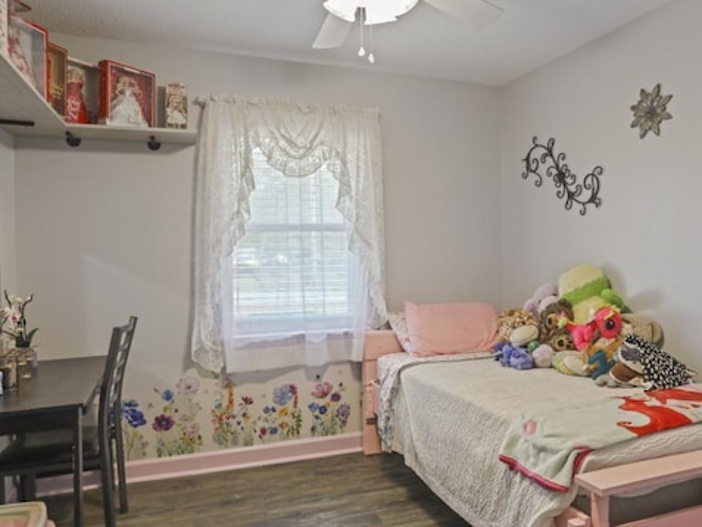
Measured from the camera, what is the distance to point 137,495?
283 cm

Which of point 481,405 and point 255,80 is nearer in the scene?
point 481,405

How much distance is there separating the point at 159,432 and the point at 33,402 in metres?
1.23

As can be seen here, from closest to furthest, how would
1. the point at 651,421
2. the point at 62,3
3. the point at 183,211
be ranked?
the point at 651,421 → the point at 62,3 → the point at 183,211

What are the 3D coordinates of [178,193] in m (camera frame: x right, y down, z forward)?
(-1.00, -0.41, 3.11)

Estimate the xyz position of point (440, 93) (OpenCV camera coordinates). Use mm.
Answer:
(630, -1184, 3566)

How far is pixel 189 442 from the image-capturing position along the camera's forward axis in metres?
3.12

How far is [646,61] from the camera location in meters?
2.50

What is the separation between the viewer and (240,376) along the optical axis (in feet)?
10.5

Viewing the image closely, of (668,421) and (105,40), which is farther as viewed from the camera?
(105,40)

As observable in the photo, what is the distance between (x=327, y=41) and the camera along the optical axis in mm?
2263

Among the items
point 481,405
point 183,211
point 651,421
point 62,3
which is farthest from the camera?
point 183,211

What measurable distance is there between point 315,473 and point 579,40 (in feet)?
9.56

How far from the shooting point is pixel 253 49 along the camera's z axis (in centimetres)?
307

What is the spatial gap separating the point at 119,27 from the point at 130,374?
6.16 feet

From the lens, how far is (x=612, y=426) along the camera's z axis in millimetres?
1650

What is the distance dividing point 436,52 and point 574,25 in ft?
2.58

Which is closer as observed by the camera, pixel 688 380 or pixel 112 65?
pixel 688 380

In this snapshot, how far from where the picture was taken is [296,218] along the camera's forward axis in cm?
324

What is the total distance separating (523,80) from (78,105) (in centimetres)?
270

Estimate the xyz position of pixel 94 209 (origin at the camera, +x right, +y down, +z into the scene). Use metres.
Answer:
(-1.41, -0.30, 2.98)

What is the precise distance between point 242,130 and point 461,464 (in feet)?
7.21

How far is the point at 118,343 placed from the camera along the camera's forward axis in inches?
87.2
